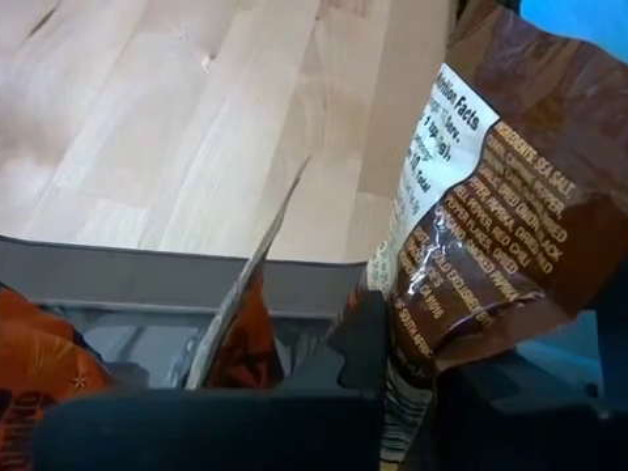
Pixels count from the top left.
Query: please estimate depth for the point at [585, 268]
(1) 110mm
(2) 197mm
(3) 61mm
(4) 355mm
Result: 3
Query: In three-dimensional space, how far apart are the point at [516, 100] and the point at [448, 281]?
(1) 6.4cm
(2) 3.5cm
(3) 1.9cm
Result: 2
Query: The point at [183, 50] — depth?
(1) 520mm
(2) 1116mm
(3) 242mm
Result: 3
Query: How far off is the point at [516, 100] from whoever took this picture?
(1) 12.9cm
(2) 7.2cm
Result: 2
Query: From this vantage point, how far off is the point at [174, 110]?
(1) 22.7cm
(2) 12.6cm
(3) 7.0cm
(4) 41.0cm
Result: 1
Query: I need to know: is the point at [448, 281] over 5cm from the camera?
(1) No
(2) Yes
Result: 2
